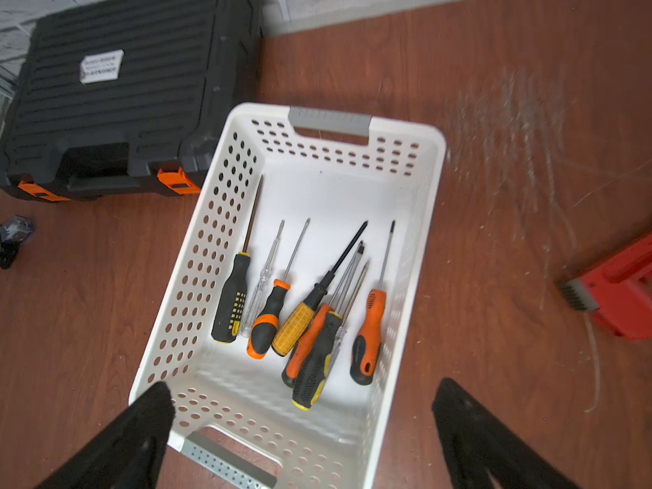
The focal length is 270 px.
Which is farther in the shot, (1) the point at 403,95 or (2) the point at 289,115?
(1) the point at 403,95

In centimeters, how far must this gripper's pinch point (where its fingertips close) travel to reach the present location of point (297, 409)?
22.1

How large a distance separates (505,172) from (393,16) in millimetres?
247

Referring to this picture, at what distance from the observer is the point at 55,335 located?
13.81 inches

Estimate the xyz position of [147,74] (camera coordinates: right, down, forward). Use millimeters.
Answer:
(-222, -198, 319)

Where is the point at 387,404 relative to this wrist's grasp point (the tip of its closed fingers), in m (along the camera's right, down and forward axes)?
(0.052, 0.060, 0.109)

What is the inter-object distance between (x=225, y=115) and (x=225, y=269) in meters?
0.164

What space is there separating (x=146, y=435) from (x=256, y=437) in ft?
0.695

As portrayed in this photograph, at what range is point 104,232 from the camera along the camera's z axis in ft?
1.217

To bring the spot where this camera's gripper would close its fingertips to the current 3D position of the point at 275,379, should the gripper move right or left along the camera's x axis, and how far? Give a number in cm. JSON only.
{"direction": "left", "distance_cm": 4.7}

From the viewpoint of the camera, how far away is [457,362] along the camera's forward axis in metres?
0.273

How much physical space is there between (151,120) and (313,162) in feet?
0.647

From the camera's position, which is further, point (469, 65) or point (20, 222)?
point (20, 222)

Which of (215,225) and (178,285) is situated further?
(215,225)

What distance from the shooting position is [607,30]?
0.322m

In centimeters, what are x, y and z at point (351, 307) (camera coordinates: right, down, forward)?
(2.6, 6.2, 29.5)

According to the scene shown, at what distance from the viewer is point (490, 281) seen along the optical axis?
11.15 inches

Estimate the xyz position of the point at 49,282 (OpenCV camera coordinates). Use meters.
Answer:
(-0.406, 0.052, 0.370)

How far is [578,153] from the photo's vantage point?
0.975 feet

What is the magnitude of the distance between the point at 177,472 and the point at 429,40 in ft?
1.839

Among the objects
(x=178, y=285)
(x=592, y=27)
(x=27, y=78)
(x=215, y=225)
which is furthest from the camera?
(x=27, y=78)

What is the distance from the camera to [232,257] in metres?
0.325

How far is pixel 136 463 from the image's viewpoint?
0.072 metres

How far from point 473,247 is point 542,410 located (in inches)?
5.57

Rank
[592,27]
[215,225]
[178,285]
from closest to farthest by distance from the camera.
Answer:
[178,285]
[215,225]
[592,27]

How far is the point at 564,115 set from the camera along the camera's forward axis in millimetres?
308

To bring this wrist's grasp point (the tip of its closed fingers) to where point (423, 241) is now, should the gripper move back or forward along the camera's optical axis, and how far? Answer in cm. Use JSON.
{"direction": "forward", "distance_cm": 12.5}
